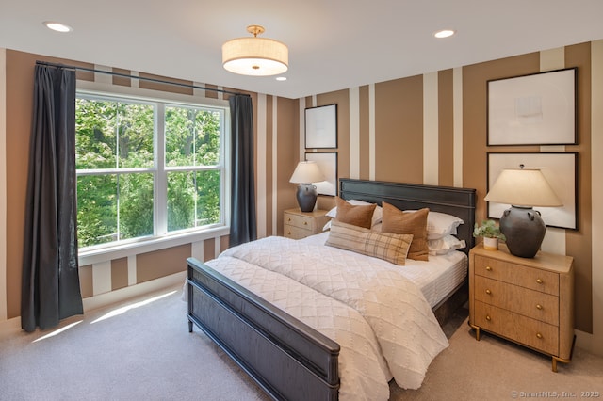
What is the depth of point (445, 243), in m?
3.080
